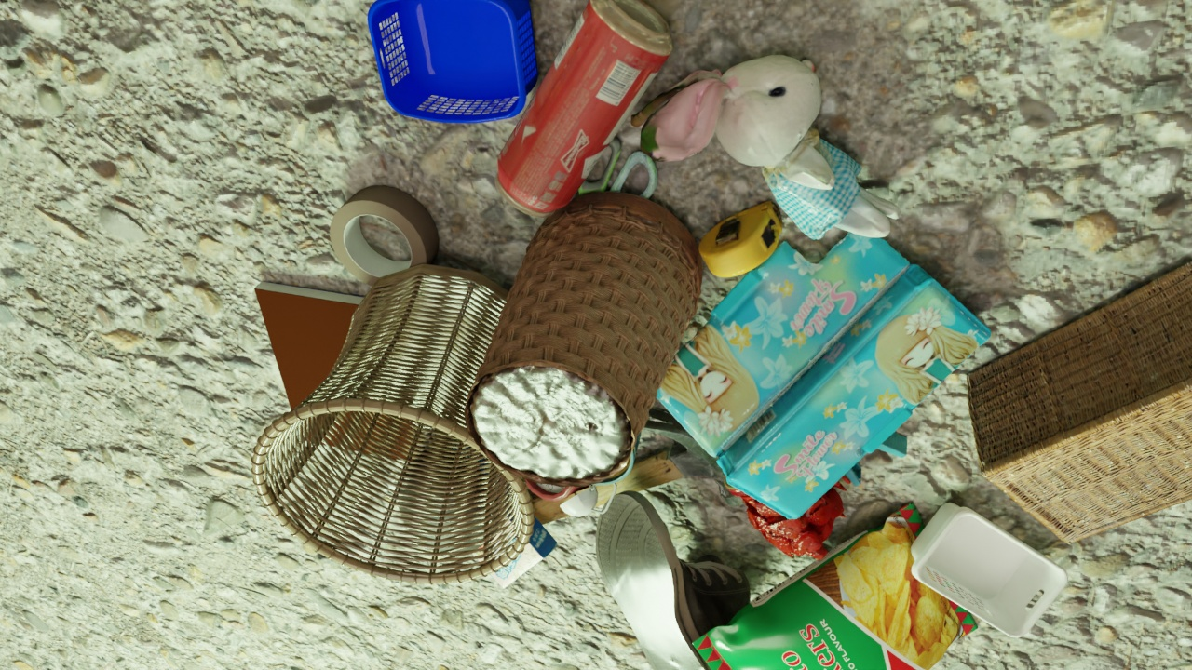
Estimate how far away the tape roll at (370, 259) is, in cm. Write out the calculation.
Edges: (332, 248), (430, 213)
Real size: about 9.5 cm
Apparent size = sqrt((430 - 332)^2 + (248 - 213)^2) = 104 px
Focal length: about 850 px
Depth = focal length * real size / apparent size = 850 * 9.5 / 104 = 77.6 cm
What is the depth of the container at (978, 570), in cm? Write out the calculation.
Edges: (922, 529), (1046, 609)
Real size: about 13.8 cm
Apparent size = sqrt((1046 - 922)^2 + (609 - 529)^2) = 148 px
Depth = focal length * real size / apparent size = 850 * 13.8 / 148 = 79.3 cm
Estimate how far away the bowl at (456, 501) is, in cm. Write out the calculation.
Edges: (467, 446), (467, 558)
Real size: about 11.9 cm
Apparent size = 558 - 446 = 112 px
Depth = focal length * real size / apparent size = 850 * 11.9 / 112 = 90.3 cm
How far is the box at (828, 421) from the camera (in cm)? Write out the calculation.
Edges: (722, 472), (925, 270)
Real size: about 23.2 cm
Apparent size = sqrt((925 - 722)^2 + (472 - 270)^2) = 286 px
Depth = focal length * real size / apparent size = 850 * 23.2 / 286 = 69.0 cm
